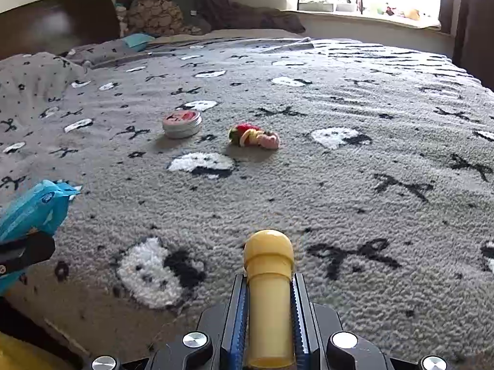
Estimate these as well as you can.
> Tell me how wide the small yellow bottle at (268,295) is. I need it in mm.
15 millimeters
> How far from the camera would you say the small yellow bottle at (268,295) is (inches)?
4.2 inches
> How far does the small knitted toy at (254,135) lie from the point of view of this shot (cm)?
42.9 centimeters
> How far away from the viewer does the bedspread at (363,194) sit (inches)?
13.2 inches
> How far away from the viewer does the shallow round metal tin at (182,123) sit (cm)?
46.7 centimeters
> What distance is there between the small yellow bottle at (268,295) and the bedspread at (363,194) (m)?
0.261 meters
